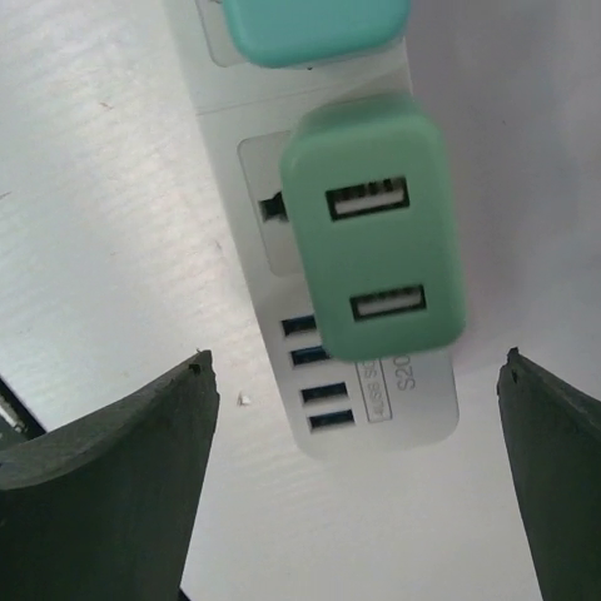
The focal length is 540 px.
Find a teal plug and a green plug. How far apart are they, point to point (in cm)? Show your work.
Teal plug: at (313, 25), depth ≈ 7.3 cm
Green plug: at (371, 237), depth ≈ 8.5 cm
Gap in the image plane ≈ 2.8 cm
Depth gap = 8.5 - 7.3 = 1.2 cm
Total distance = √(gap in the image plane² + depth gap²) = √(2.8² + 1.2²) = 3.0 cm
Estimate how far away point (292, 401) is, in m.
0.15
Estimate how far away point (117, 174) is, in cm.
15.4
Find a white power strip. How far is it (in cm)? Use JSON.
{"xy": [381, 420], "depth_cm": 15.4}
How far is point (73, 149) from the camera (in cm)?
15.0
